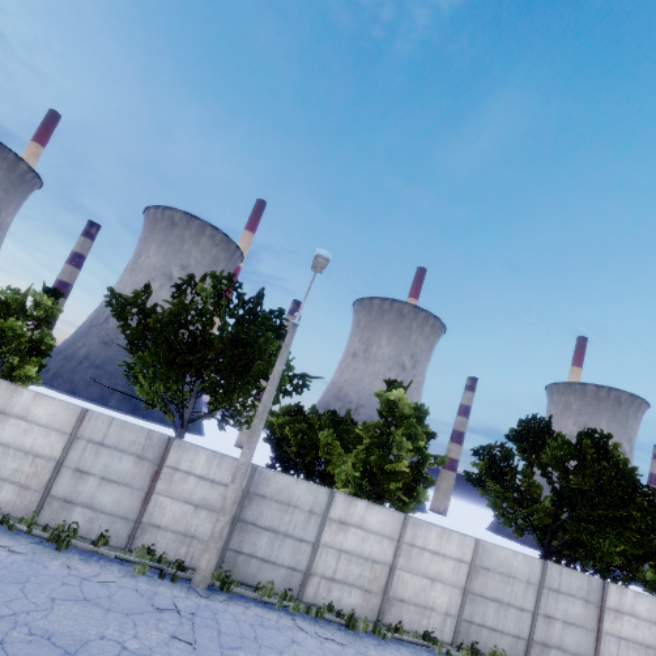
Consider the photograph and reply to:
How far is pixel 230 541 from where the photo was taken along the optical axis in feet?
43.5

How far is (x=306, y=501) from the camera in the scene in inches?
553

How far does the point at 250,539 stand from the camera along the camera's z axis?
13409 mm

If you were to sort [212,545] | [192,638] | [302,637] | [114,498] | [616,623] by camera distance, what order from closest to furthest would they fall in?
[192,638] < [302,637] < [212,545] < [114,498] < [616,623]

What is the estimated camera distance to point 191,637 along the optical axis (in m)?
8.88

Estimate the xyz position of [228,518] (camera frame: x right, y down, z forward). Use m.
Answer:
(-3.02, 5.80, 12.12)

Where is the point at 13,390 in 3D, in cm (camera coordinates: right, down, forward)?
(-1000, 207, 1308)

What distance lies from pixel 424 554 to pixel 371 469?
3450 mm

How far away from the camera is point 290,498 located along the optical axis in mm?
13971

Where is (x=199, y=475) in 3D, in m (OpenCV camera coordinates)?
(-4.31, 5.00, 13.54)

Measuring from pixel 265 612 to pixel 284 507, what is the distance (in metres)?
3.14

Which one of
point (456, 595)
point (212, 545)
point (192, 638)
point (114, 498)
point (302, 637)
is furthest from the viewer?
point (456, 595)

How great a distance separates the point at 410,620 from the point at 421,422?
23.8 ft

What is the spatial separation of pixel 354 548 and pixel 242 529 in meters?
3.95

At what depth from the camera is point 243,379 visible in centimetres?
1894

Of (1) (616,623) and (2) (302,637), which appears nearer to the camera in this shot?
(2) (302,637)

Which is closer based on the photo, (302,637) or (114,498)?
(302,637)

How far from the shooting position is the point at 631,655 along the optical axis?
15.1 metres

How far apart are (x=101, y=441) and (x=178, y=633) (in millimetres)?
6712

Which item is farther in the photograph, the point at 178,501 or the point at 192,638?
the point at 178,501

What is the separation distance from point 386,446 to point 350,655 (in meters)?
7.65

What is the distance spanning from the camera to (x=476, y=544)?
48.7ft

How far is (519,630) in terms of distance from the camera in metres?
14.4
